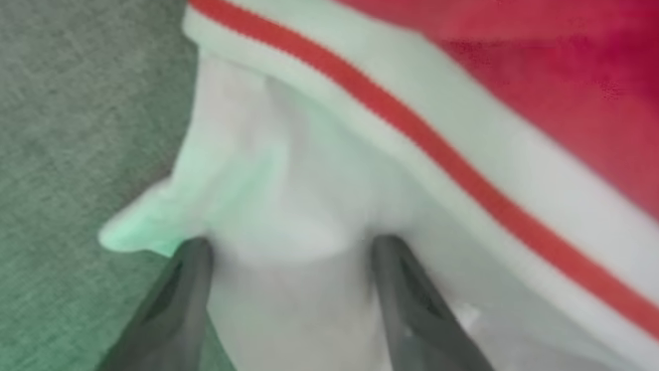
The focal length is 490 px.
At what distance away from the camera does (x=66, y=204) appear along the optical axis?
7.7cm

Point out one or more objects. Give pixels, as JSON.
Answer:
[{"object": "white sleeve", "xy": [302, 164]}]

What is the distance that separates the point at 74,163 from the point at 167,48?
0.078 ft

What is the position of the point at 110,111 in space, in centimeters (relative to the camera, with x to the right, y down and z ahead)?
(-3.5, -1.2, 7.5)

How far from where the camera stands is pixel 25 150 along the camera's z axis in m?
0.073

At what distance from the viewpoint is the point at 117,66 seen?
74 millimetres

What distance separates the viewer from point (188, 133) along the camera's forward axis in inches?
3.20

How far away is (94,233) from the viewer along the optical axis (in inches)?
3.11

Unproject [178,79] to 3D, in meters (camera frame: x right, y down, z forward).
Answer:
(-0.025, -0.017, 0.078)

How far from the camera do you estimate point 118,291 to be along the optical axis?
0.083 metres

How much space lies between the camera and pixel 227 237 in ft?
0.293

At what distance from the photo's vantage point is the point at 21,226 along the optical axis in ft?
0.247

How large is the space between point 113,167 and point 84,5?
2.5 cm
